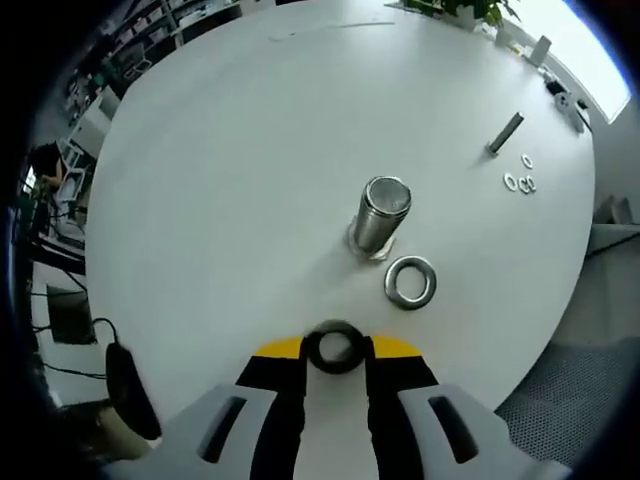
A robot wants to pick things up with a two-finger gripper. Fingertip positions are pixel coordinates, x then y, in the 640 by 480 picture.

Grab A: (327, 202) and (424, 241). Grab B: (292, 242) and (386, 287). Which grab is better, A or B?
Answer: A

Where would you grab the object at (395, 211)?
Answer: [[311, 216], [435, 236]]

